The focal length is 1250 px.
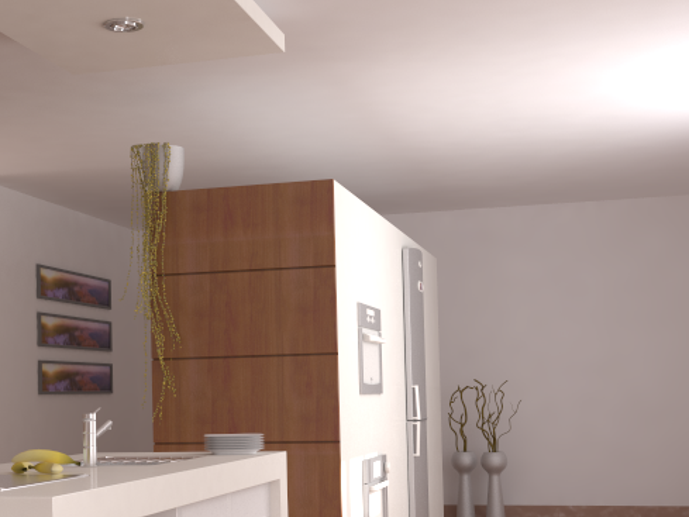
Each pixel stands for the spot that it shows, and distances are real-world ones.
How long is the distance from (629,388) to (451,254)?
1747mm

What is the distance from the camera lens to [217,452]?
180 inches

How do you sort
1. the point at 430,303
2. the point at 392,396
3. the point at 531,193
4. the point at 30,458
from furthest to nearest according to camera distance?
1. the point at 531,193
2. the point at 430,303
3. the point at 392,396
4. the point at 30,458

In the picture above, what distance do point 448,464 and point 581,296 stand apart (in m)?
1.70

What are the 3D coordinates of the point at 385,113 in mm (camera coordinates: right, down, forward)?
(209, -764, 6763)

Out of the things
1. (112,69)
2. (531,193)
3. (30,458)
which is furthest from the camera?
(531,193)

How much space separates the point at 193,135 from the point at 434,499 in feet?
10.6

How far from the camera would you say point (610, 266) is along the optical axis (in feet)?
33.3

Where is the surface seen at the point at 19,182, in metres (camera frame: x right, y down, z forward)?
(-2.20, -0.52, 8.34)

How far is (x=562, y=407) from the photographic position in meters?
10.1

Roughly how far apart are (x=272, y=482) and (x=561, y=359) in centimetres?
579

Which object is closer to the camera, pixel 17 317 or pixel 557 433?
pixel 17 317

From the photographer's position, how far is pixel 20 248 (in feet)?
28.5

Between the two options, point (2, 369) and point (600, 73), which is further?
point (2, 369)

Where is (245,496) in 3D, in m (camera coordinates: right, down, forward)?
(-0.35, 0.84, 4.36)

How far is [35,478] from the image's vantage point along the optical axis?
3303mm

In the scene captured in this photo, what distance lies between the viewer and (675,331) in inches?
393

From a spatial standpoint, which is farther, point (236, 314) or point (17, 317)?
point (17, 317)

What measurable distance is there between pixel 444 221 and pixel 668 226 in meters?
1.72

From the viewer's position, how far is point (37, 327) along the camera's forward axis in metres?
8.86

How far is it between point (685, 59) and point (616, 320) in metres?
4.39

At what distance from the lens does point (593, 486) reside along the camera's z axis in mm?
9990

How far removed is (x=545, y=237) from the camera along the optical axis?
33.7 feet
